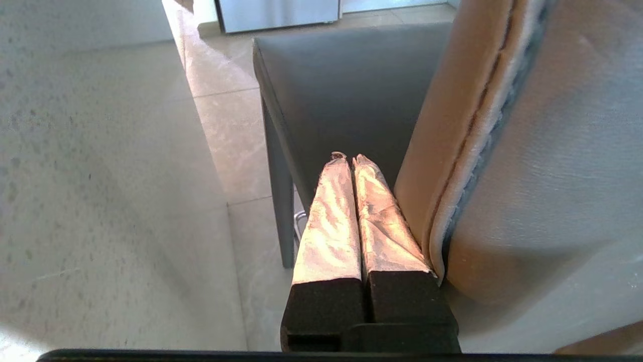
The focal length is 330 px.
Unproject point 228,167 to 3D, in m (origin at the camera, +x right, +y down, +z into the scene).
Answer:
(-0.320, -0.059, 1.074)

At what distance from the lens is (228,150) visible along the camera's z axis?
3.709 feet

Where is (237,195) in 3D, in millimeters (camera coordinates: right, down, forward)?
(-269, 30, 995)

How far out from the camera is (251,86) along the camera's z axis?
140.6 centimetres

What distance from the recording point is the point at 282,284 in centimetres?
80.3

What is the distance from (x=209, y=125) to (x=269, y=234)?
1.790ft

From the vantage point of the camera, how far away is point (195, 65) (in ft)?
4.990

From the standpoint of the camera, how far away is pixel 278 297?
779mm

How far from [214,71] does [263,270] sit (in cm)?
104.8

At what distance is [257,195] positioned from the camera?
0.999m

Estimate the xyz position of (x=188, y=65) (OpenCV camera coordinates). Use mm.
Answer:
(-645, -561, 1514)

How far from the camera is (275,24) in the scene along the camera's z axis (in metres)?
1.747

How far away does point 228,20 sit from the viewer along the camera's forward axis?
163.2 centimetres

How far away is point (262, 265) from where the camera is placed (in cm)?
84.2

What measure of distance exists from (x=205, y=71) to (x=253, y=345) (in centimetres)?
122.9
